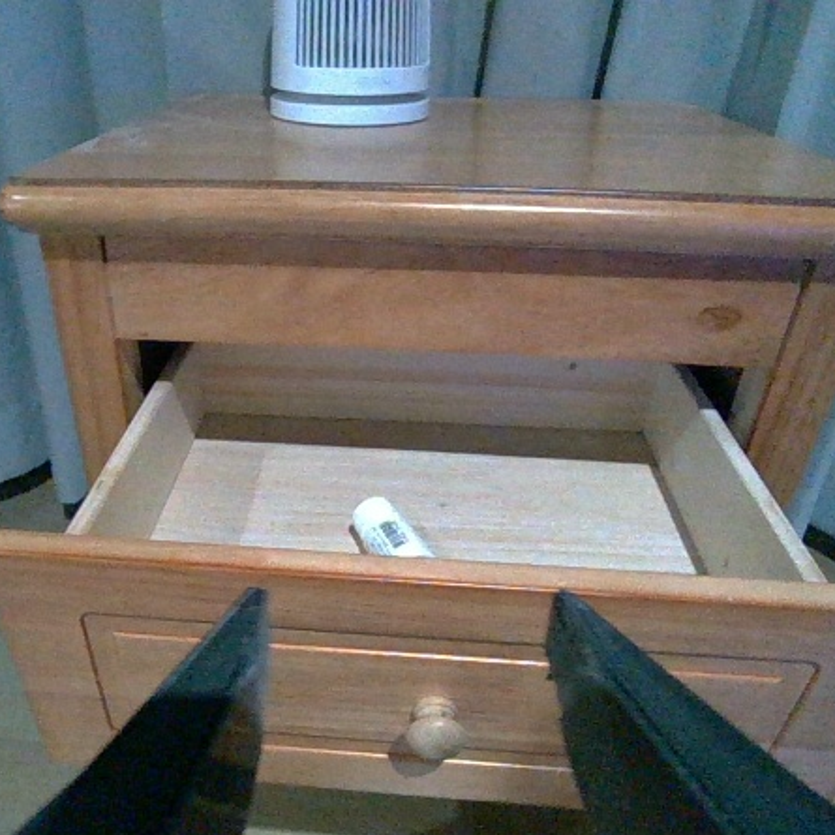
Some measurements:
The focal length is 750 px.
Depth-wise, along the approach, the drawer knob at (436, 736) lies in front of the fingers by 13 centimeters.
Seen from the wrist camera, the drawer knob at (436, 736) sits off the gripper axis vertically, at 18 centimeters down.
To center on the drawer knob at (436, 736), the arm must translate right.
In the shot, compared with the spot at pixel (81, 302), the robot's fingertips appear lower.
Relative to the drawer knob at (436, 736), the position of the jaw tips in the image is higher.
